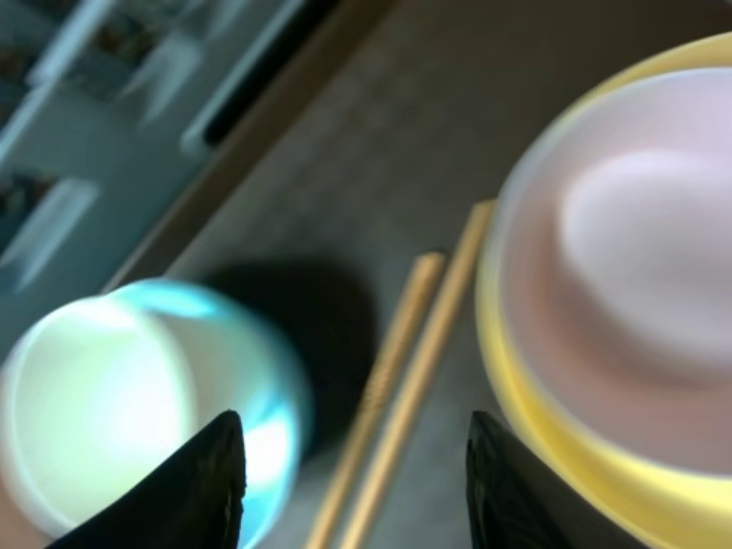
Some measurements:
Looking at this photo, is the point at 141,41 or the point at 354,293 farther from where the picture was taken?
the point at 354,293

Work out how far the point at 354,293 is from the point at 688,122.
approx. 14.7 cm

The point at 195,170 — depth?
approx. 23.7 cm

